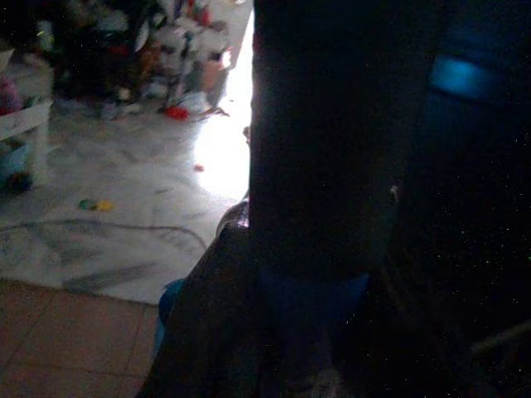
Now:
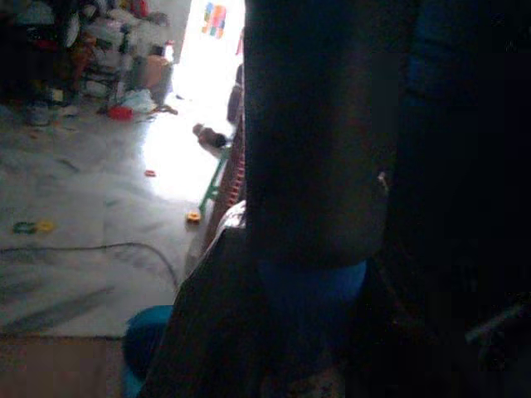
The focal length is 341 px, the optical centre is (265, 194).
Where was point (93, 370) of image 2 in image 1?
[133, 329]
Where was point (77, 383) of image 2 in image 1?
[119, 338]
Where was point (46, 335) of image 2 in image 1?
[97, 294]
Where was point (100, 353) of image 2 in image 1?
[140, 316]
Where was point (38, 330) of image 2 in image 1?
[91, 289]
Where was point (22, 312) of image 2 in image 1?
[80, 273]
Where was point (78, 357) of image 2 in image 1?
[121, 317]
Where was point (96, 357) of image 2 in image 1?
[136, 319]
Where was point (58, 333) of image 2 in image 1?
[107, 295]
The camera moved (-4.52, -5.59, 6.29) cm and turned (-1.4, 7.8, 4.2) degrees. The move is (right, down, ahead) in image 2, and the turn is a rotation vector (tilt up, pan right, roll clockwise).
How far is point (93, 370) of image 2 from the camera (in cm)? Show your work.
In image 1: (133, 329)
Lens distortion: small
With the camera's turn undone = (133, 329) rotated by (1.4, -7.8, -4.2) degrees = (89, 339)
Parallax in y = 339 - 370 = -31 px
Pixels from centre = 339 - 194 = 145 px
Depth = (focal length * move down - pixels from centre * move ahead) / parallax = (341 * (-5.59) - 145 * 6.29) / (-31) = (-1906.19 - 912.05) / (-31) = -2818.24 / (-31) = 90.9 cm
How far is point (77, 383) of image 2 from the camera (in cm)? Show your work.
In image 1: (119, 338)
Lens distortion: small
With the camera's turn undone = (119, 338) rotated by (1.4, -7.8, -4.2) degrees = (74, 350)
Parallax in y = 350 - 383 = -33 px
Pixels from centre = 350 - 194 = 156 px
Depth = (focal length * move down - pixels from centre * move ahead) / parallax = (341 * (-5.59) - 156 * 6.29) / (-33) = (-1906.19 - 981.24) / (-33) = -2887.43 / (-33) = 87.5 cm
